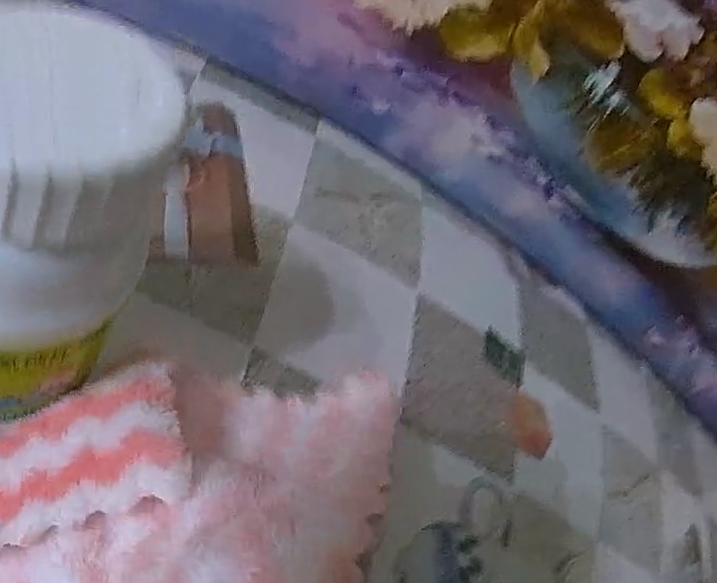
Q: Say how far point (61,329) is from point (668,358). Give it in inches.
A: 15 inches
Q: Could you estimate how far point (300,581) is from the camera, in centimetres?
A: 10 centimetres
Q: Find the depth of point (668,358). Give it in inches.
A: 16 inches
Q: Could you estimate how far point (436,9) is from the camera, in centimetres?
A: 29 centimetres
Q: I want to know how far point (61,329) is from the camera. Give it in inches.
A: 5 inches
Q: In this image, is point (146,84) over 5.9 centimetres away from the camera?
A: Yes
